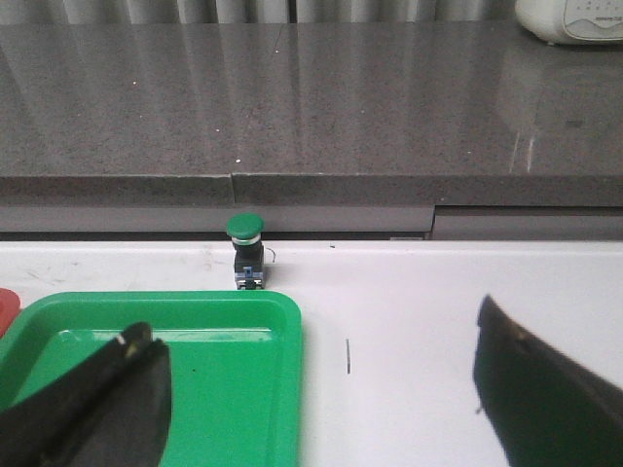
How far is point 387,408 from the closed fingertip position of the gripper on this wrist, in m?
0.31

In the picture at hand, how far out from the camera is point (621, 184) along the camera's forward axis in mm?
499

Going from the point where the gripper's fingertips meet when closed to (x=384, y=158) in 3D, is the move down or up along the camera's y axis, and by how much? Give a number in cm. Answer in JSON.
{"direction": "up", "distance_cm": 10.3}

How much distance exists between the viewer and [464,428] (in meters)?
0.38

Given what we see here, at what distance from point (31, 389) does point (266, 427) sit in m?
0.20

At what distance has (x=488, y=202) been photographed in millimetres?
520

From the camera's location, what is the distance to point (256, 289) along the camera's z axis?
503 millimetres

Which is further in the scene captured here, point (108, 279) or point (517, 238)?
point (517, 238)

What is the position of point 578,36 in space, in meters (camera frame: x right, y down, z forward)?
(0.443, -0.304, 0.792)

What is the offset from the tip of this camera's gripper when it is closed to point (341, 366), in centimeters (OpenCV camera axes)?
(2.6, 9.5, 30.8)

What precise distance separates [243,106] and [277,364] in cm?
37.5

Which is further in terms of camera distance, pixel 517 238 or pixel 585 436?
pixel 517 238

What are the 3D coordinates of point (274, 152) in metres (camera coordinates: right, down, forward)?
(-0.040, -0.081, 0.551)

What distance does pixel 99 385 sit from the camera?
0.281 ft

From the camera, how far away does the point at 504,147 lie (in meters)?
0.55

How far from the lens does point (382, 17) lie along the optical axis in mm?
1020

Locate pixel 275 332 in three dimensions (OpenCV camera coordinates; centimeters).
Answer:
(-3.1, 10.3, 45.0)

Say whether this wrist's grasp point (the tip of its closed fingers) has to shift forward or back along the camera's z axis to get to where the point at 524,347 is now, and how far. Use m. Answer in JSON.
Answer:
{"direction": "back", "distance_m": 0.023}

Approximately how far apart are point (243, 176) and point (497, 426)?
43.3cm

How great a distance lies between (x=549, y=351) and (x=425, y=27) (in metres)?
0.96

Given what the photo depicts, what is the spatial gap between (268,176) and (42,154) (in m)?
0.27

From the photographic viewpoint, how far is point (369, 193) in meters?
0.52

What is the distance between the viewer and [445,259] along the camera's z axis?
53.4cm

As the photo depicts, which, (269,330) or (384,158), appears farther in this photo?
(384,158)

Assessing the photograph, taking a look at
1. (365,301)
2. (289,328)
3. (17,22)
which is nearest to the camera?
(289,328)

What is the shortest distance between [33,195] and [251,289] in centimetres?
26.7

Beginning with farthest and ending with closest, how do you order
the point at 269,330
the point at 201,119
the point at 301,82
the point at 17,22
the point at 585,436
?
the point at 17,22, the point at 301,82, the point at 201,119, the point at 269,330, the point at 585,436
